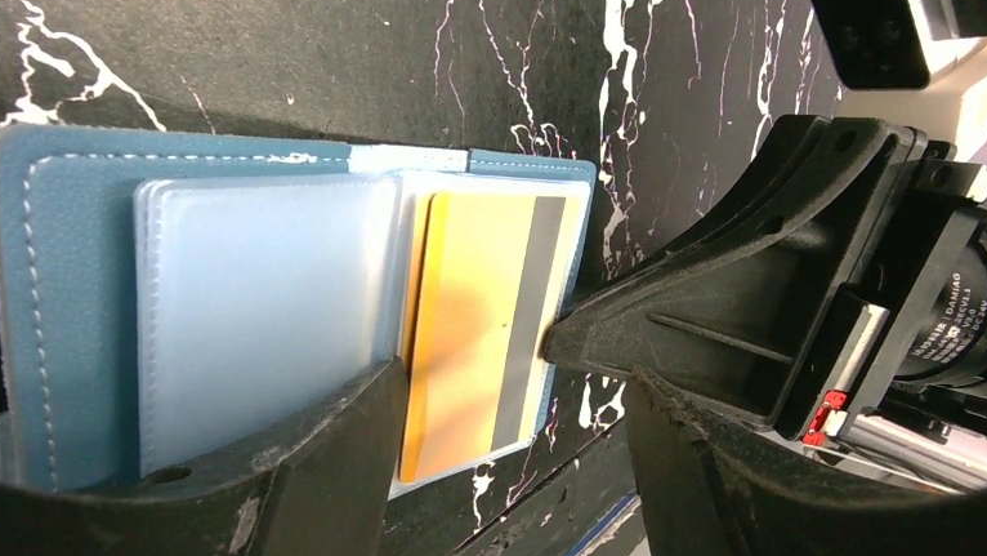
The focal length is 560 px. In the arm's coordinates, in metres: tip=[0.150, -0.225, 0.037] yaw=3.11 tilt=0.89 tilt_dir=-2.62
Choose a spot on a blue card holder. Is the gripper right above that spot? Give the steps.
Blue card holder: at (66, 172)
Where the gripper would land: (467, 351)
Offset right in the image ≈ -0.078 m
Offset up in the image ≈ 0.065 m
Image right, in the arm's axes = (cos(yaw), sin(yaw)) = (cos(3.11), sin(3.11)) = (-1.000, 0.032)
Image up, in the arm's axes = (-sin(yaw), cos(yaw)) = (-0.032, -1.000)
Move = offset right · image right + offset up · image up = -0.078 · (-1.000, 0.032) + 0.065 · (-0.032, -1.000) = (0.076, -0.067) m
Target = tip + move = (0.150, -0.225) + (0.076, -0.067) = (0.226, -0.292) m
Length of the move = √(0.076² + (-0.067)²) = 0.101 m
Lined up (within 0.02 m)? 0.101 ≥ 0.02, so no
